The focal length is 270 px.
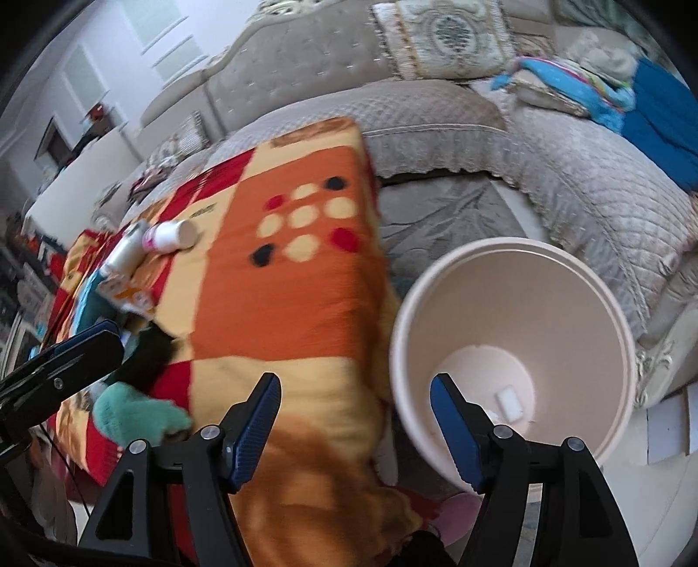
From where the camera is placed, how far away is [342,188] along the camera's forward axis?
283 mm

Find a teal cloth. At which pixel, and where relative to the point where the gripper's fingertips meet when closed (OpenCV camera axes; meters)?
(135, 415), offset (-0.169, 0.045, 0.019)

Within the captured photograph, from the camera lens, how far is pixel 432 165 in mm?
947

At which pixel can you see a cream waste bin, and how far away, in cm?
(515,345), 39.9 cm

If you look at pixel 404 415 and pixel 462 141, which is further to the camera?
pixel 462 141

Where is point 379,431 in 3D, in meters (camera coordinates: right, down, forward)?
(0.021, 0.092, 0.189)

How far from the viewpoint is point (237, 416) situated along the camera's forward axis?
85 mm

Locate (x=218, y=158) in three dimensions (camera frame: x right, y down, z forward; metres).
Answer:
(-0.631, -0.717, 1.018)

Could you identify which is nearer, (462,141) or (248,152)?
(248,152)

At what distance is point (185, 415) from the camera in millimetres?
167

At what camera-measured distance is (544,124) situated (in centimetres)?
51.9

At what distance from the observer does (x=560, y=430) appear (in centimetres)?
25.7

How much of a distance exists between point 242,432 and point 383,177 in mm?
1118

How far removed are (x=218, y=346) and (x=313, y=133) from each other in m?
0.43

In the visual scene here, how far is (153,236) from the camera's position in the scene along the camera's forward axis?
0.31 metres

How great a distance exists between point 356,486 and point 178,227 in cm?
35.8

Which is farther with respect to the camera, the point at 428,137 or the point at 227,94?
the point at 227,94

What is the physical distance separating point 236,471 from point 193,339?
0.655 feet

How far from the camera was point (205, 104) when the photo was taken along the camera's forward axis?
3.914ft
